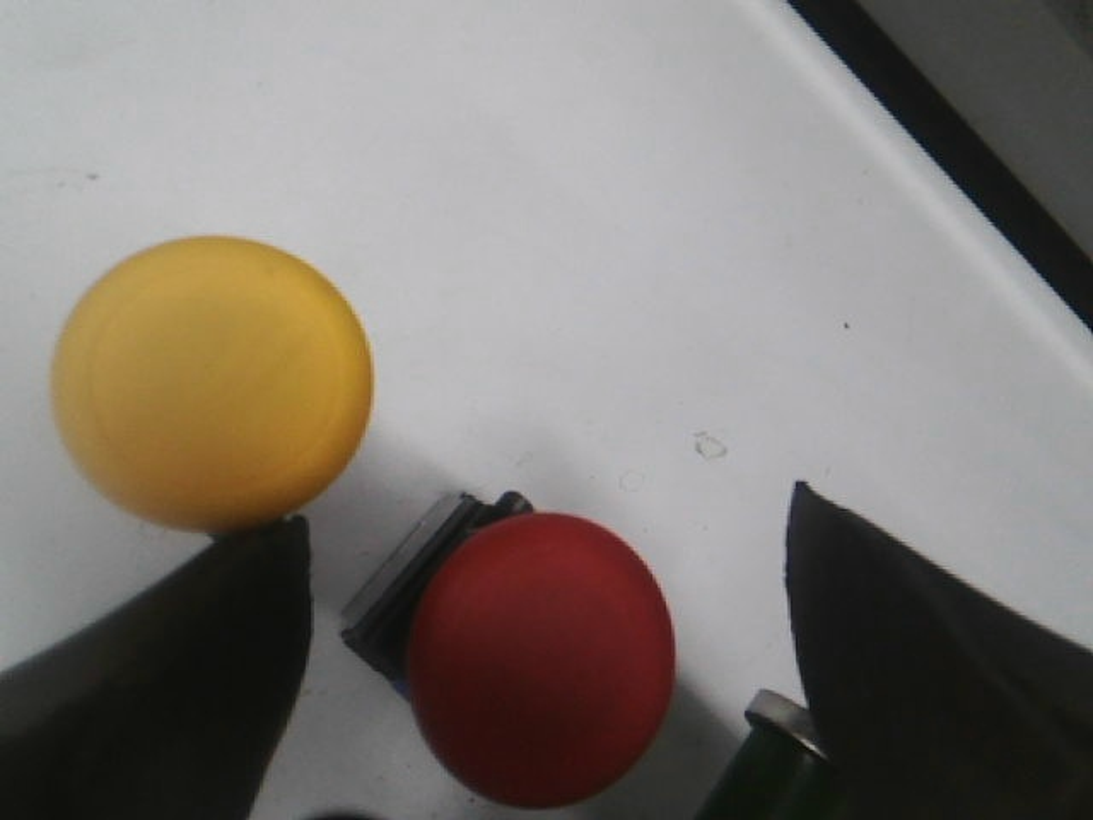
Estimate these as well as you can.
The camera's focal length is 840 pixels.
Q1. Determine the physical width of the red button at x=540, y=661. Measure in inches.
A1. 1.5

